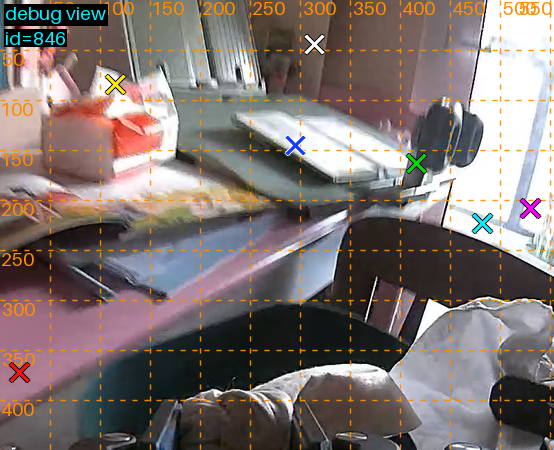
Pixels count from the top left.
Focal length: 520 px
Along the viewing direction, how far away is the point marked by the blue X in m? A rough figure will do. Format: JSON {"answer_m": 0.64}
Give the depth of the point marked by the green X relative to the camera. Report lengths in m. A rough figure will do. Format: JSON {"answer_m": 0.58}
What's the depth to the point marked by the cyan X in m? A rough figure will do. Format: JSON {"answer_m": 2.75}
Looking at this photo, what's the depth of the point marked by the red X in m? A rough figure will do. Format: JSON {"answer_m": 0.24}
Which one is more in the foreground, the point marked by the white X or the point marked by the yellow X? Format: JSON {"answer": "point marked by the yellow X"}
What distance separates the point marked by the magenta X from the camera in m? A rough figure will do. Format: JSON {"answer_m": 2.64}
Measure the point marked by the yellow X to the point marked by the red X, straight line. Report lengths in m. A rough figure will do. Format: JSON {"answer_m": 0.34}
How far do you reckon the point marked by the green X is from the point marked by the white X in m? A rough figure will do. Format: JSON {"answer_m": 0.74}
